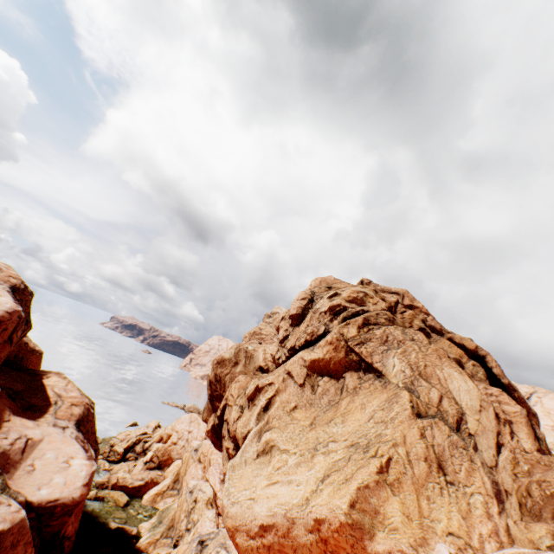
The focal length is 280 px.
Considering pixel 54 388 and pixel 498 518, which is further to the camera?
pixel 54 388

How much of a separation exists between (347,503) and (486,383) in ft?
71.7

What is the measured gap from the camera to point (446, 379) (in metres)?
23.5

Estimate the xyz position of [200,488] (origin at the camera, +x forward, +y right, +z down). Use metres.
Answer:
(31.16, -8.62, 23.81)

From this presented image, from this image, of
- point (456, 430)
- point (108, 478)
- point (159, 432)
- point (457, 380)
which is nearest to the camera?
point (456, 430)

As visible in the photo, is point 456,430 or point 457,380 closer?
point 456,430

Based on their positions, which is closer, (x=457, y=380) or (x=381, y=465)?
(x=381, y=465)

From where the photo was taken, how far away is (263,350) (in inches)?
1470

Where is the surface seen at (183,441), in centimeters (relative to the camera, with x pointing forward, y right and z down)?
(5019, -1702, 2972)

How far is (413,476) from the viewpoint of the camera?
17047mm

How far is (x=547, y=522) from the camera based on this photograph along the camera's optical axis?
1702cm

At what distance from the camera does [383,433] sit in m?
18.8

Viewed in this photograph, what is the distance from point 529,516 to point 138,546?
35.7 m

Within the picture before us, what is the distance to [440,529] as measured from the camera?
15484mm

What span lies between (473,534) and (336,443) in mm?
8421

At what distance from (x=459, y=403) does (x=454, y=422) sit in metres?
2.04

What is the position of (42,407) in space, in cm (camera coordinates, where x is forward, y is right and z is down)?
(2406, -2034, 1132)

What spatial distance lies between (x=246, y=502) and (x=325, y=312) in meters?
16.4

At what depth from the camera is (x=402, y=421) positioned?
1931cm

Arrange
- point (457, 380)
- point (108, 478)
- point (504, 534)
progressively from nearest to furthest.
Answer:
1. point (504, 534)
2. point (457, 380)
3. point (108, 478)

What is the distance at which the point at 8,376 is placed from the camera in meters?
24.8

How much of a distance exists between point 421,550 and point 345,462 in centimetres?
522

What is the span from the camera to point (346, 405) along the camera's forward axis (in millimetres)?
21906
